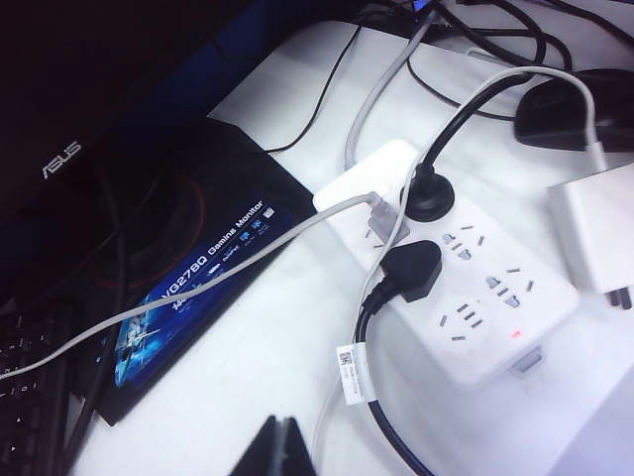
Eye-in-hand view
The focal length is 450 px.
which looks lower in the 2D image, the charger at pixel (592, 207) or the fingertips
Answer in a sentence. The fingertips are lower in the 2D image.
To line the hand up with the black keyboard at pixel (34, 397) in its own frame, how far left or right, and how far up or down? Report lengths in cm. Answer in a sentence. To line the gripper up with the black keyboard at pixel (34, 397) in its own frame, it should move 20.9 cm to the left and 18.5 cm down.
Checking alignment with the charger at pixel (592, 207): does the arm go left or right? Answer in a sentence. In the photo, the charger at pixel (592, 207) is found to the right of the gripper.
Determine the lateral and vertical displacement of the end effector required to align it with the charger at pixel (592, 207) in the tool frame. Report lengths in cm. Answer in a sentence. In gripper coordinates, pointing the fingers straight at the charger at pixel (592, 207) calls for a shift of 16.6 cm to the right and 3.4 cm down.
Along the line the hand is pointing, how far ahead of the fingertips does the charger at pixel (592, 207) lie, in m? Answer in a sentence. Depth-wise, along the approach, the charger at pixel (592, 207) lies in front of the fingers by 0.181 m.
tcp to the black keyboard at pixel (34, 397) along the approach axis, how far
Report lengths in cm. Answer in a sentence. The black keyboard at pixel (34, 397) lies ahead of the gripper tips, along the gripper axis, by 16.9 cm.
